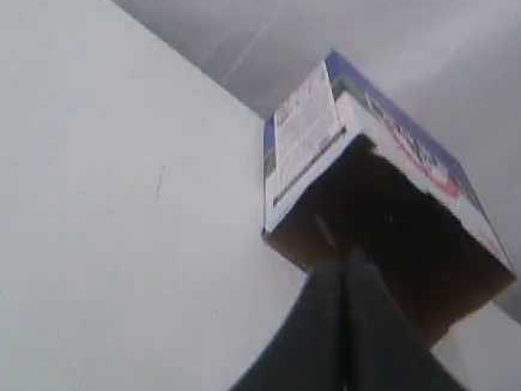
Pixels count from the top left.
**left or right of the gripper, the box @ (373, 198)?**
Right.

**Quick check: fingertips to the box @ (373, 198), along the approach axis, how far?**
39.1 centimetres.

